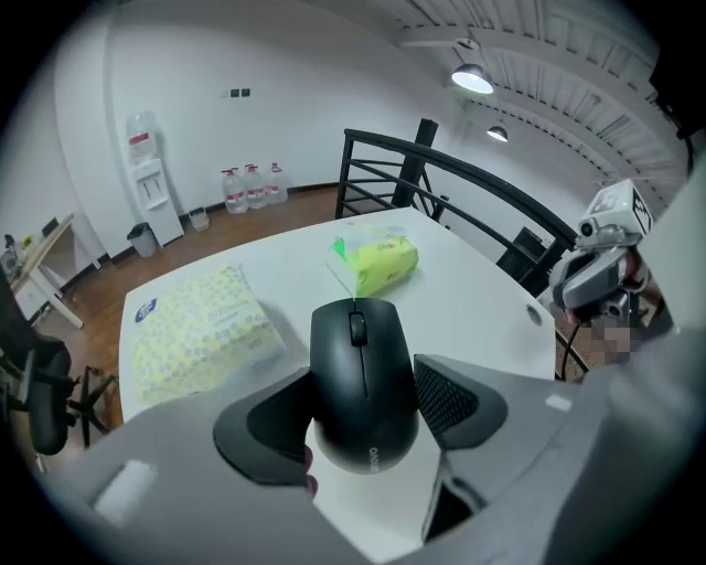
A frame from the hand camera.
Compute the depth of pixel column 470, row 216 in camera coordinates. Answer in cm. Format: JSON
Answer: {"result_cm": 72.5}
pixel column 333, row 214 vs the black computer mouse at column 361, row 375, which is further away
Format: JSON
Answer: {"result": "pixel column 333, row 214"}
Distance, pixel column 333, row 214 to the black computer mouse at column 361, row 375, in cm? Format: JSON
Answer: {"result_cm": 219.6}
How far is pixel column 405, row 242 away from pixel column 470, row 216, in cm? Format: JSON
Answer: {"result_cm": 70.9}
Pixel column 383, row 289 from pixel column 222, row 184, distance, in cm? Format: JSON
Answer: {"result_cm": 233.3}
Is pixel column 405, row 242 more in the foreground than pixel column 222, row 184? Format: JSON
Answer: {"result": true}
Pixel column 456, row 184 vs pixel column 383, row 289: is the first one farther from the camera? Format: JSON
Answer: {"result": true}
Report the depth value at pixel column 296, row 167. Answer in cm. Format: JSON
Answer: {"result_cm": 201.1}
